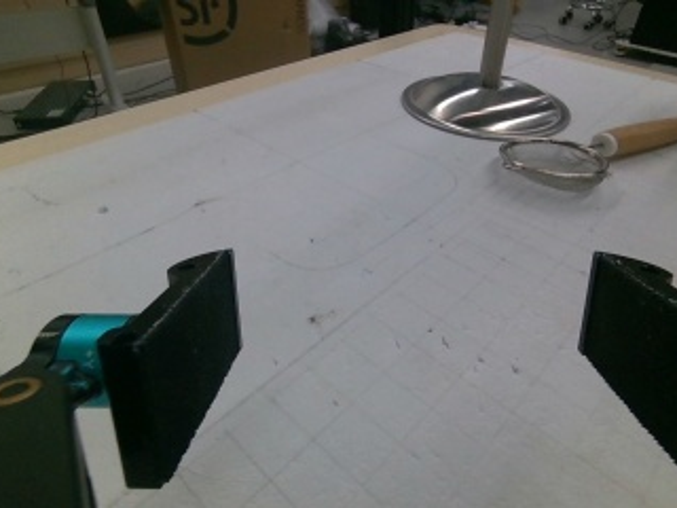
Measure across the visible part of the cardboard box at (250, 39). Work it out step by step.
Physical size: about 52.2 cm
Edges: (168, 45), (307, 35)
Apparent size = sqrt((307 - 168)^2 + (45 - 35)^2) = 139 px
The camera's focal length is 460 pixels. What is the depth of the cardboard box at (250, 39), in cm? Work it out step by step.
Depth = focal length * physical size / apparent size = 460 * 52.2 / 139 = 172.7 cm
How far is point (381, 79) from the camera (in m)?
0.46
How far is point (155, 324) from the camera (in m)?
0.07
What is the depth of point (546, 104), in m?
0.41
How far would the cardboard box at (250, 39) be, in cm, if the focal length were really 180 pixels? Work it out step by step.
Depth = focal length * physical size / apparent size = 180 * 52.2 / 139 = 67.6 cm
